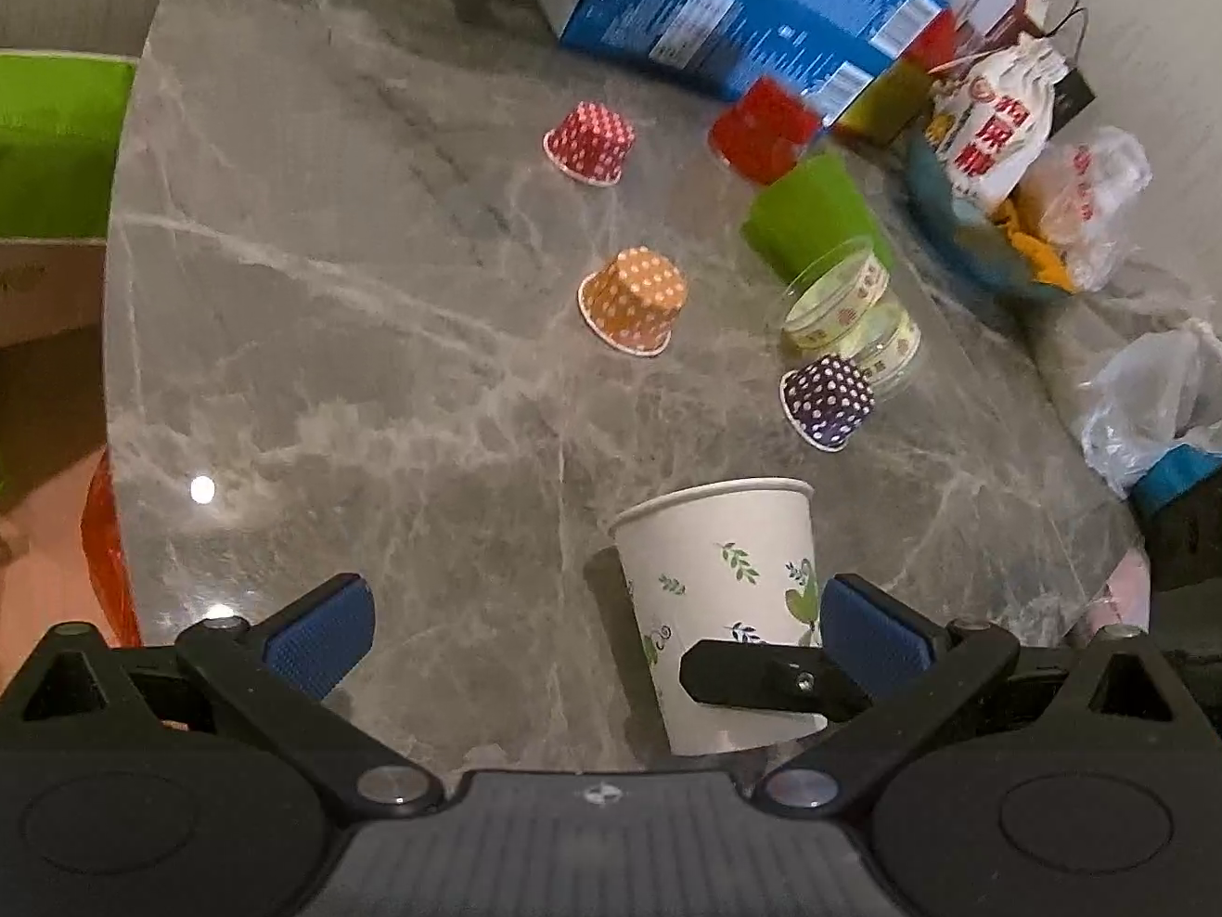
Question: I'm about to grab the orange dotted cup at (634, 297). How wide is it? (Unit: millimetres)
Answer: 48 mm

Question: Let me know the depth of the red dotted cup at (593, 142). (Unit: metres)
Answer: 0.36 m

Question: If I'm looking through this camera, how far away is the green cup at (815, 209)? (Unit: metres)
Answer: 0.39 m

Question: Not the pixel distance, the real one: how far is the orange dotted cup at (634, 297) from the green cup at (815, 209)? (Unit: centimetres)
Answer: 17 cm

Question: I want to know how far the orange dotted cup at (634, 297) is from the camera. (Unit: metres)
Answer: 0.29 m

